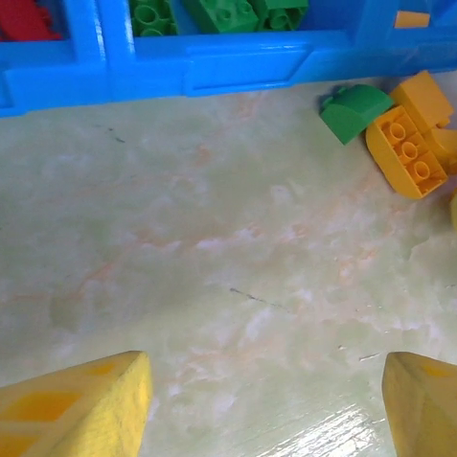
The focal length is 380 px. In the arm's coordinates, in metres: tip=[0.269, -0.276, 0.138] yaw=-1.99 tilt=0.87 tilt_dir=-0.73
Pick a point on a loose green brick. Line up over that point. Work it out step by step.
Loose green brick: at (355, 110)
Spot straight below the gripper: (191, 347)
Offset right in the image ≈ 0.092 m
Offset up in the image ≈ 0.152 m
Image right, in the arm's axes = (cos(yaw), sin(yaw)) = (cos(-1.99), sin(-1.99)) = (-0.407, -0.913)
Image up, in the arm's axes = (-sin(yaw), cos(yaw)) = (0.913, -0.407)
Move = offset right × image right + offset up × image up = 0.092 × (-0.407, -0.913) + 0.152 × (0.913, -0.407) = (0.101, -0.146) m
Target = tip + move = (0.269, -0.276) + (0.101, -0.146) = (0.370, -0.422) m
Length of the move = √(0.101² + (-0.146)²) = 0.178 m
Already lined up (within 0.02 m)? 0.178 ≥ 0.02, so no
